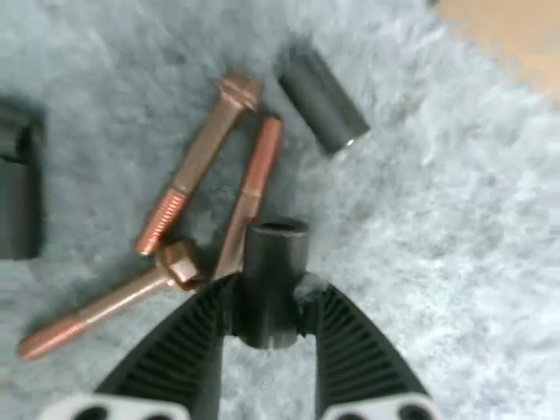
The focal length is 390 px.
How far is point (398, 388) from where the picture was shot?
0.261 ft

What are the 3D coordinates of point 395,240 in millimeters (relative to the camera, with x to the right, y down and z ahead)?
(41, 12, 154)

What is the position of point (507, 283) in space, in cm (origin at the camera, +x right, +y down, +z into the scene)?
(8.5, 2.9, 15.6)

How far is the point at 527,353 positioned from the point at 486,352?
1.7 cm

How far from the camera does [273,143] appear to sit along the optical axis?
14.7 centimetres

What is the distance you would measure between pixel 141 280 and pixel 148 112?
2.51 inches

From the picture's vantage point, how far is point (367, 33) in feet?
0.496

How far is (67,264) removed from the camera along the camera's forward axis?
15.4 cm

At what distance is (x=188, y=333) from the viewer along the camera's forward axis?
9.1 cm

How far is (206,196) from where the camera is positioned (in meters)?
0.154

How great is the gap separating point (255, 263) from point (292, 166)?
0.185 feet

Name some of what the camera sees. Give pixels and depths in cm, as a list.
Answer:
- short dark cylindrical sleeve (273, 257): 10.5 cm

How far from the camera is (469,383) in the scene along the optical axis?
158 mm

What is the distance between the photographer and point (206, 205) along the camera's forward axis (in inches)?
6.06

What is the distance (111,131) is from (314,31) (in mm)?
87
